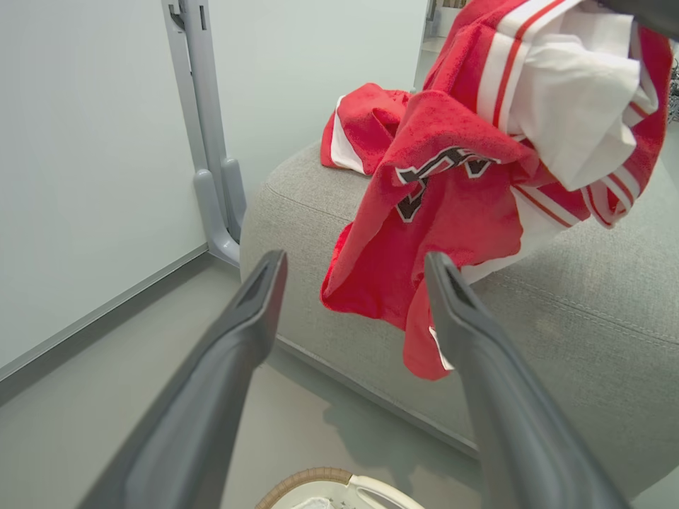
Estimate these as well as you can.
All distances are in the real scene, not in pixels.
> How far are the spot at pixel (52,454) and the spot at pixel (113,112) from each other?
roughly 47.0 cm
> Who's farther from the camera here, the spot at pixel (113,112) or the spot at pixel (355,134)?
the spot at pixel (113,112)
> How long would a straight line from the spot at pixel (257,153) to the spot at pixel (229,183) be?
roughly 11.7 cm
> Are the camera and the spot at pixel (203,67) more than 110 cm apart?
no
> What margin of depth does the spot at pixel (257,153) have over the spot at pixel (56,300)?
roughly 25.9 cm
> Is the spot at pixel (229,183) further away from the camera than the spot at pixel (52,454)?
yes
> What is the true 3D distance from the spot at pixel (56,300) to the spot at pixel (203,67)?
roughly 45.0 cm
